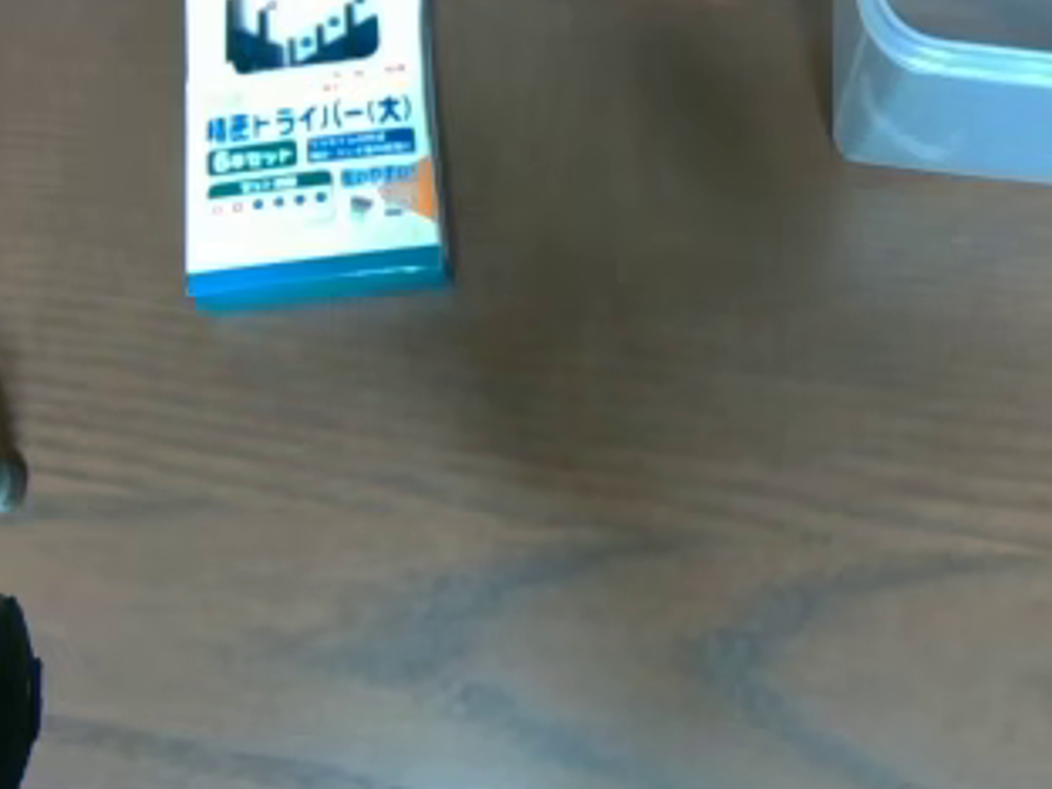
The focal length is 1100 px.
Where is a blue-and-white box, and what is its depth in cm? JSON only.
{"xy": [315, 190], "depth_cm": 33.2}
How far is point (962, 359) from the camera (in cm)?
34.2
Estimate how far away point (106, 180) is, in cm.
35.5
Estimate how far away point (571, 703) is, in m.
0.309
